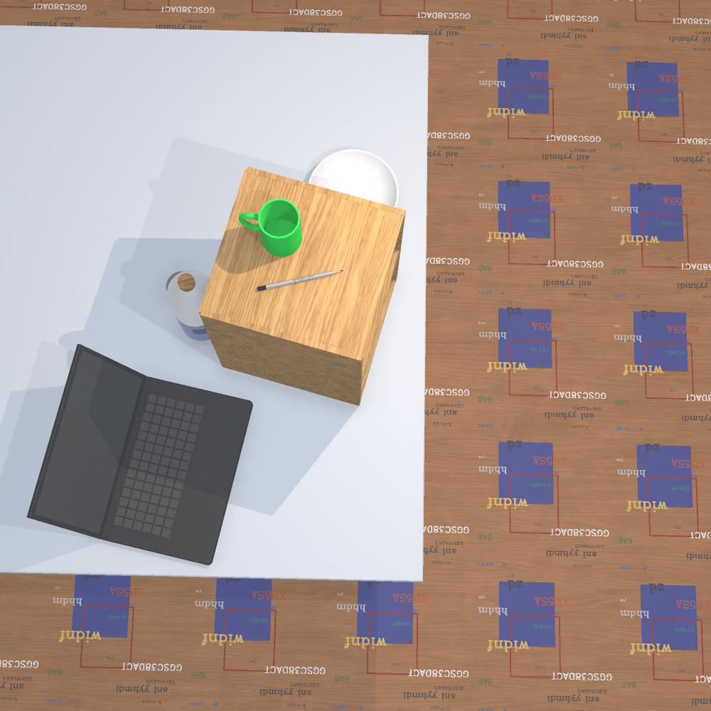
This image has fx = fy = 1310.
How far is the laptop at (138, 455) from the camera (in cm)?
254.4
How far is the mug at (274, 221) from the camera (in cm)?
223.2
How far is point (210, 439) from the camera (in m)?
2.560
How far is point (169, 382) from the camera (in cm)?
258.5
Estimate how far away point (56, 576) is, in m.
3.157
